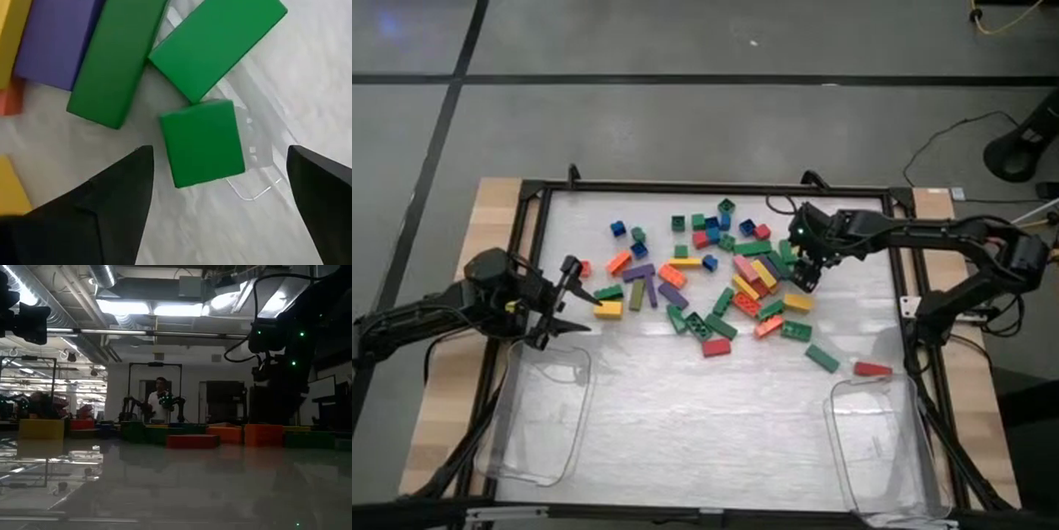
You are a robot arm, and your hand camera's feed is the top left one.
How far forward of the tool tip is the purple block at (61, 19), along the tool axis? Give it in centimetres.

~3.3 cm

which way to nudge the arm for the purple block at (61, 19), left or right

left

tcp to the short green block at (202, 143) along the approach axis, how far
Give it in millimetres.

~12 mm

